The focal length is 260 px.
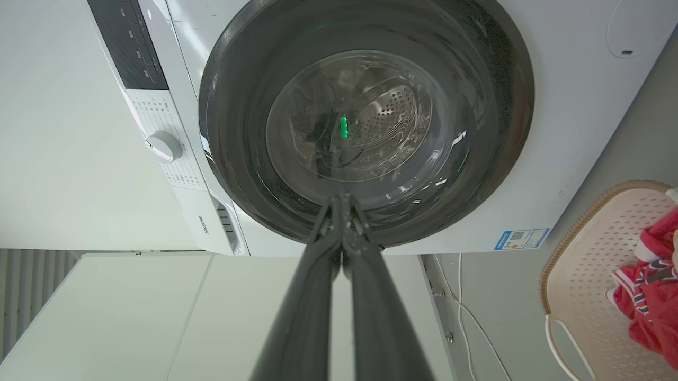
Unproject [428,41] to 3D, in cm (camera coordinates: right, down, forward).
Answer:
(11.6, -18.2, 32.3)

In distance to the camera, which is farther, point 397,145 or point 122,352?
point 122,352

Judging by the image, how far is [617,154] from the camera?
18.30 inches

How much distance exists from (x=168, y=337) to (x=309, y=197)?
124.3 centimetres

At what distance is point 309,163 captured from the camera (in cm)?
47.9

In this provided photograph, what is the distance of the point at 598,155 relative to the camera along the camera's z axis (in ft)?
1.570

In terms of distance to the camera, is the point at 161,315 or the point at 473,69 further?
the point at 161,315

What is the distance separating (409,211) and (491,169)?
16.2cm

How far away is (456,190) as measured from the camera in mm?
464

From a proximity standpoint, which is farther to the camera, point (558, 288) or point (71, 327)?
point (71, 327)

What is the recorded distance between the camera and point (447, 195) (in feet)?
1.559

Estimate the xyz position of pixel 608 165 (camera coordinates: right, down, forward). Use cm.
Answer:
(53.2, -4.0, 48.3)

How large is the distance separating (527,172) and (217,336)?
1.389 m

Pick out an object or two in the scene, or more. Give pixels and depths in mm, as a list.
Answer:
- basket [587,254]: 424 mm

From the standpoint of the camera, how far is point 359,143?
470 millimetres

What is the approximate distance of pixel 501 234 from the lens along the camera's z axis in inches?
23.22

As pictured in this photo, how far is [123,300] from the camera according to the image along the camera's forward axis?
4.461 feet

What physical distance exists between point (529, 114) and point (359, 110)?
0.819ft
